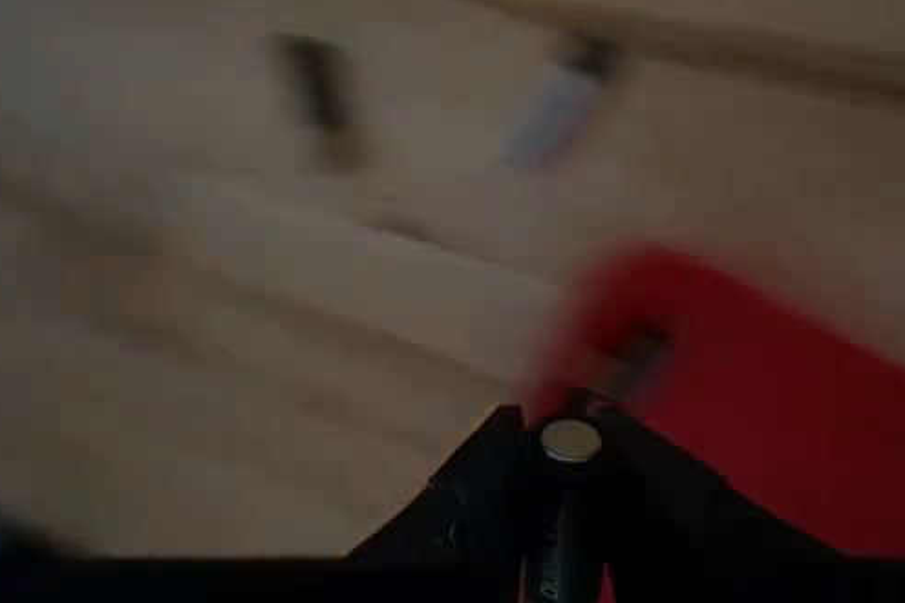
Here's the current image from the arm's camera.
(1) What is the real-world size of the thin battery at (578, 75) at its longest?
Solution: 48 mm.
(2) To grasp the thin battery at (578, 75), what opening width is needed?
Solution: 18 mm.
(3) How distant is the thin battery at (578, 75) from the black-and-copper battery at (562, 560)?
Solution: 166 mm.
